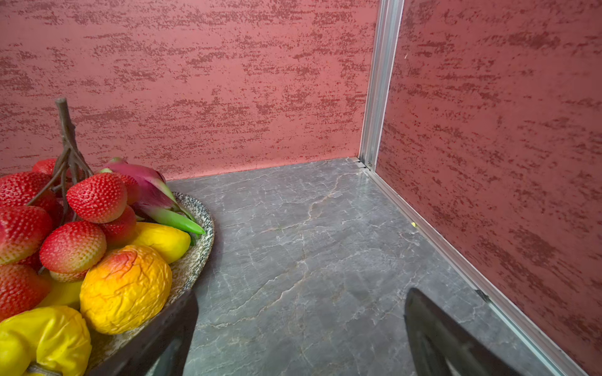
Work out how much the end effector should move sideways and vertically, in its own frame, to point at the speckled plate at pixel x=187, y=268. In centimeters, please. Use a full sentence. It's 13.1 cm left and 10.5 cm down in the gripper's frame.
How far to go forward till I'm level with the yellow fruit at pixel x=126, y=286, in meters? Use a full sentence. To be level with the yellow fruit at pixel x=126, y=286, the gripper must still advance 0.057 m.
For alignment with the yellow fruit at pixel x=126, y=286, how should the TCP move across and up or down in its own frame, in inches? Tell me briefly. Shift 5.6 in left and 2.4 in down.
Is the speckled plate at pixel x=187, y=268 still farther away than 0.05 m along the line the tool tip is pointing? Yes.
